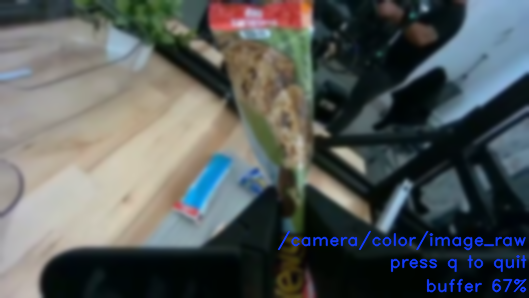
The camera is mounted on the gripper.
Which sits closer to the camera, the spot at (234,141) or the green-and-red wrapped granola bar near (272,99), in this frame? The green-and-red wrapped granola bar near (272,99).
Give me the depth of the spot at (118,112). 0.408 metres.
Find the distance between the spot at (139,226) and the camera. 0.314 metres.
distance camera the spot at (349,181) 0.640 metres.
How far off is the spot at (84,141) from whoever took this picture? 0.347 metres.
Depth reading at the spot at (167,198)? 0.358 metres.
